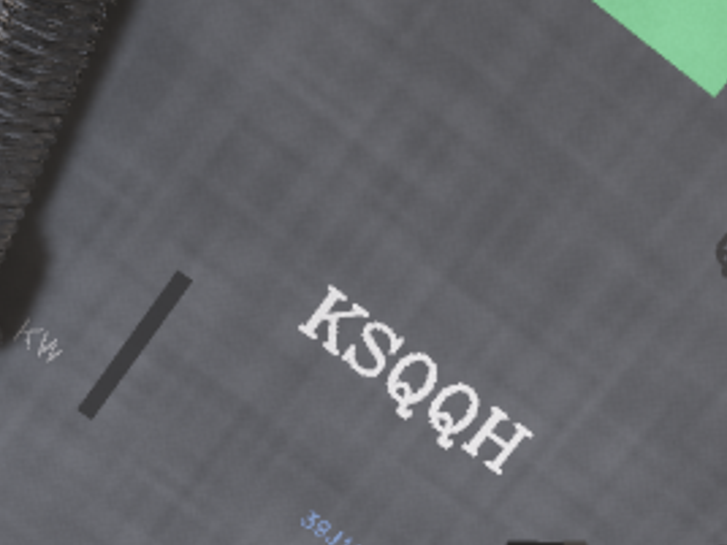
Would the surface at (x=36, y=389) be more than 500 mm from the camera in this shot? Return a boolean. false
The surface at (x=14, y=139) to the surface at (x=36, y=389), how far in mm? 50
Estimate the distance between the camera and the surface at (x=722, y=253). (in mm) 193
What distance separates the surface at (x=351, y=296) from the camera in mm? 204
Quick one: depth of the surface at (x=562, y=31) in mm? 190
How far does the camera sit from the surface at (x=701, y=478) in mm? 202
